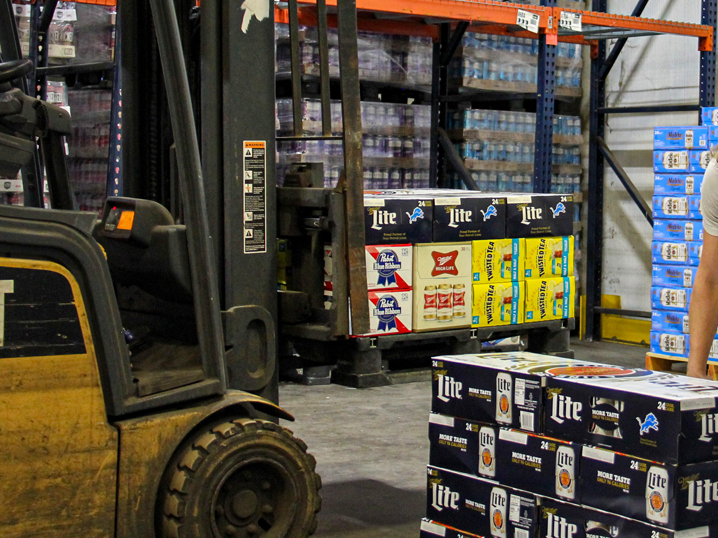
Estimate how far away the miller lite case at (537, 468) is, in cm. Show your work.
Endpoints: (496, 454), (578, 473)
Actual size ≈ 25.0 cm
Size in pixels = √((578 − 496)² + (473 − 454)²) = 84 px
Focal length ≈ 1060 px
Depth = focal length × actual size / size in pixels = 1060 × 25.0 / 84 = 315.5 cm
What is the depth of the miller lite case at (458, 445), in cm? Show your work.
Endpoints: (430, 445), (495, 445)
Actual size ≈ 21.1 cm
Size in pixels = 495 − 430 = 65 px
Depth = focal length × actual size / size in pixels = 1060 × 21.1 / 65 = 344.1 cm
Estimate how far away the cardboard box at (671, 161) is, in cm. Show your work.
Endpoints: (653, 161), (689, 161)
Actual size ≈ 30.1 cm
Size in pixels = 689 − 653 = 36 px
Depth = focal length × actual size / size in pixels = 1060 × 30.1 / 36 = 886.3 cm
